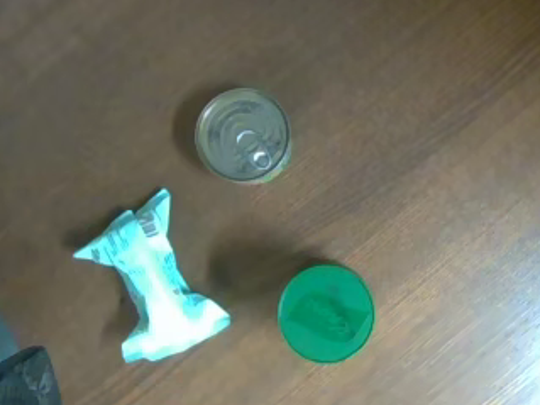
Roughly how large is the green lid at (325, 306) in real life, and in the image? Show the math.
True size ≈ 6.4 cm
Edge pixels: (325, 265), (325, 361)
Size in the image = 361 − 265 = 96 px
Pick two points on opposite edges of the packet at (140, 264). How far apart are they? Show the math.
True size ≈ 11.4 cm
Edge pixels: (117, 217), (182, 350)
Size in the image = √((182 − 117)² + (350 − 217)²) = 148 px
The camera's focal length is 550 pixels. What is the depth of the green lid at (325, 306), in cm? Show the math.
Distance = focal length × true size / size in the image = 550 × 6.4 / 96 = 36.7 cm
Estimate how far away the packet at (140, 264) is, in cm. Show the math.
Distance = focal length × true size / size in the image = 550 × 11.4 / 148 = 42.4 cm
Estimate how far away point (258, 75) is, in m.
0.478
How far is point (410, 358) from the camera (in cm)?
44.7
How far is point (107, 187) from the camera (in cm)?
46.3
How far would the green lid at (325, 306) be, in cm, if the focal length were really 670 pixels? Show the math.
Distance = focal length × true size / size in the image = 670 × 6.4 / 96 = 44.7 cm
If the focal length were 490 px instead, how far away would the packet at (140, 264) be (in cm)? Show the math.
Distance = focal length × true size / size in the image = 490 × 11.4 / 148 = 37.7 cm
